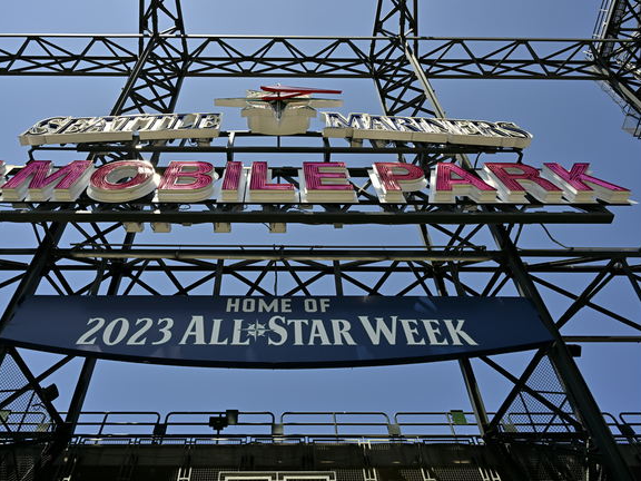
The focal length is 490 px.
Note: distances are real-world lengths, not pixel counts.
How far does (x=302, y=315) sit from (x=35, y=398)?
575cm

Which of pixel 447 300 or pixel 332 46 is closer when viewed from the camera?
pixel 447 300

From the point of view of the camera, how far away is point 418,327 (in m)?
9.54

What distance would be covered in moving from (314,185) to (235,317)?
3.12 m

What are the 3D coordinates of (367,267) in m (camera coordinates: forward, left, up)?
(14.77, -1.40, -0.82)

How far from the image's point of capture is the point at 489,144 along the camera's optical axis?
40.7 ft

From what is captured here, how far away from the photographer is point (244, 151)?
11716 mm

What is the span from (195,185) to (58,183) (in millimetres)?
2861

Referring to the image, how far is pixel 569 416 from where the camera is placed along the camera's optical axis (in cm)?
943

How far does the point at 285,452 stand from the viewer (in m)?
10.2

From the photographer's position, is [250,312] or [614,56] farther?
[614,56]

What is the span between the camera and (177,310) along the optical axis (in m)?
9.57

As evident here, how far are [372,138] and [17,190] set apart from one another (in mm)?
8081

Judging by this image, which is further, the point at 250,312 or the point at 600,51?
the point at 600,51

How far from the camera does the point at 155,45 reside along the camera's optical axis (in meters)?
16.9

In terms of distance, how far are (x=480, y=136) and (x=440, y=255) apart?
133 inches

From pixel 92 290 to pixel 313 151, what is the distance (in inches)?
257

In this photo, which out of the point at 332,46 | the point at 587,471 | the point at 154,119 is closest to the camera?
the point at 587,471

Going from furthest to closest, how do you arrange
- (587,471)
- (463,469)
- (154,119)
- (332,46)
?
(332,46), (154,119), (463,469), (587,471)

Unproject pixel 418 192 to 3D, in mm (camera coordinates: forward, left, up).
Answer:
(10944, -2157, 1069)

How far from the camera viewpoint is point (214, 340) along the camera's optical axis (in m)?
8.94

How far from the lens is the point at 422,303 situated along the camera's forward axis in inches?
401

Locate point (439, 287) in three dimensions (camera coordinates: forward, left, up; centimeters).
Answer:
(1478, -349, -140)
